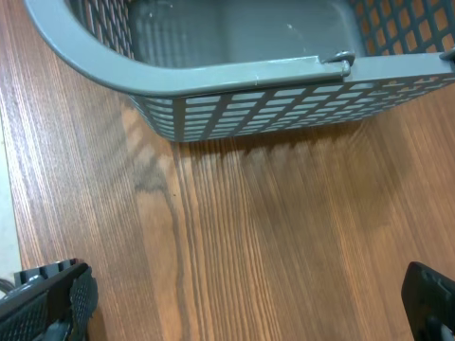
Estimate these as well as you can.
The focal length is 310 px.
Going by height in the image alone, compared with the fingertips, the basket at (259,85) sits higher.
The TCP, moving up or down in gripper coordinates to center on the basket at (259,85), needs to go 3.9 cm up.
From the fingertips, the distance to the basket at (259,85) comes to 11.6 cm.
